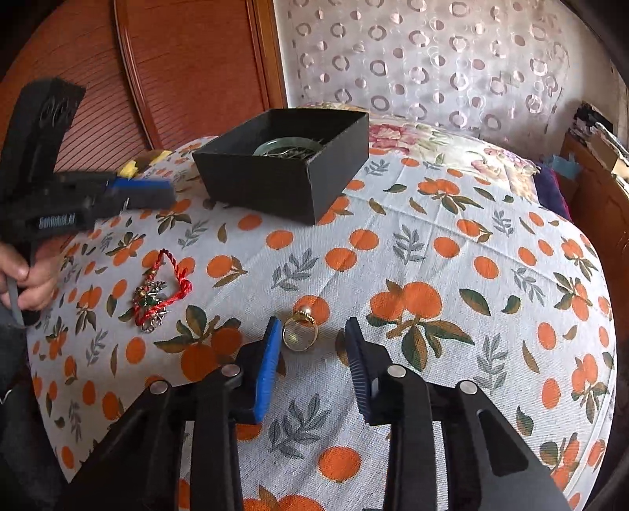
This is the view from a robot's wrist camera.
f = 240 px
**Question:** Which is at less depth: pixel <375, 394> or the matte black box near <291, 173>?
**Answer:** pixel <375, 394>

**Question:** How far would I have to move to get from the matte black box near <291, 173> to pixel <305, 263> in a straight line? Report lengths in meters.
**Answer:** 0.061 meters

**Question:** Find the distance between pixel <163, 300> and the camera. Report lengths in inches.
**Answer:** 6.0 inches

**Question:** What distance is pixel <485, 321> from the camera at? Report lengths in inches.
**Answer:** 4.7 inches

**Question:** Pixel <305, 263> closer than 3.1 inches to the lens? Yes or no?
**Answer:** no

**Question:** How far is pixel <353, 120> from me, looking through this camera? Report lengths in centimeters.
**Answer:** 21.1 centimeters

